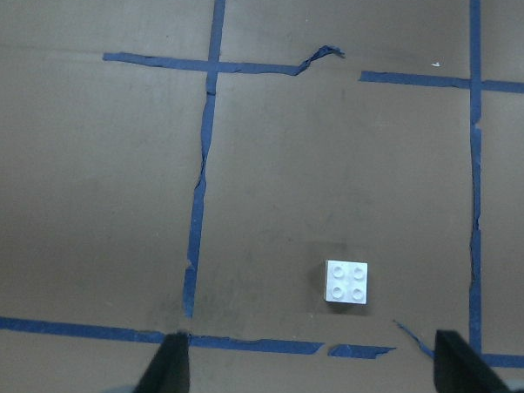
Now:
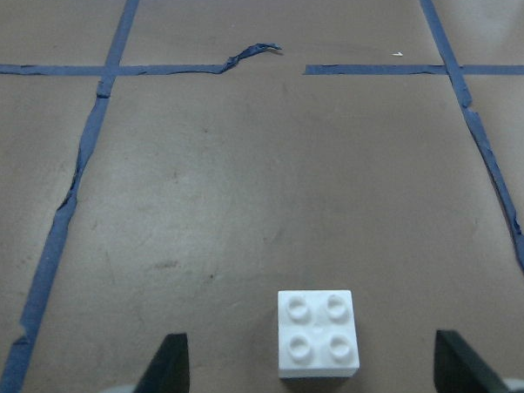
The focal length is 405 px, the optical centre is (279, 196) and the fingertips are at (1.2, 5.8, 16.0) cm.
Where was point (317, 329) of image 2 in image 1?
[347, 283]
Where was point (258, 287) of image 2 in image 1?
[315, 249]
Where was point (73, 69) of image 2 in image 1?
[185, 63]
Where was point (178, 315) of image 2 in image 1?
[271, 262]
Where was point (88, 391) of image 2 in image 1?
[228, 297]
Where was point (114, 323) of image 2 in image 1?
[237, 263]
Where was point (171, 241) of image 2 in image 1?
[265, 215]
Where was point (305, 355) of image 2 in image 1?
[339, 296]
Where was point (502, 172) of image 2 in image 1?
[482, 183]
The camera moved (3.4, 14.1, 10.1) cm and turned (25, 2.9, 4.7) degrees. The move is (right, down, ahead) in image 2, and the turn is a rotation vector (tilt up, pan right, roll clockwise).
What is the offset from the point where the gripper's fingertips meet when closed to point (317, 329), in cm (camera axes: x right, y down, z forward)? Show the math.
Match in image 1: (347, 283)
Lens distortion: small
Corrected for the turn = (347, 283) rotated by (-25, -2.9, -4.7) degrees = (355, 493)
Parallax in y = 493 - 329 = 164 px
Pixels from centre = 493 - 196 = 297 px
Depth = (focal length × move down - pixels from centre × move ahead) / parallax = (405 × 14.1 - 297 × 10.1) / 164 = (5710.5 - 2999.7) / 164 = 2710.8 / 164 = 16.5 cm
Right of the camera = (x - centre x) × depth / focal length = (317 - 279) × 16.5 / 405 = 1.5 cm
Down from the camera = (y - centre y) × depth / focal length = (329 - 196) × 16.5 / 405 = 5.4 cm
Offset = (right, down, depth) - fingertips = (1.5, 5.4, 16.5) - (1.2, 5.8, 16.0) = (0.3, -0.4, 0.5) cm
Between the fingers? maybe
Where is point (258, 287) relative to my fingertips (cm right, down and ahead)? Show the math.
Match in image 1: (315, 249)
Lens distortion: small
Corrected for the turn = (315, 249) rotated by (-25, -2.9, -4.7) degrees = (312, 450)
Parallax in y = 450 - 287 = 163 px
Pixels from centre = 450 - 196 = 254 px
Depth = (focal length × move down - pixels from centre × move ahead) / parallax = (405 × 14.1 - 254 × 10.1) / 163 = (5710.5 - 2565.4) / 163 = 3145.1 / 163 = 19.3 cm
Right of the camera = (x - centre x) × depth / focal length = (258 - 279) × 19.3 / 405 = -1.0 cm
Down from the camera = (y - centre y) × depth / focal length = (287 - 196) × 19.3 / 405 = 4.3 cm
Offset = (right, down, depth) - fingertips = (-1.0, 4.3, 19.3) - (1.2, 5.8, 16.0) = (-2.2, -1.5, 3.3) cm
Between the fingers? no
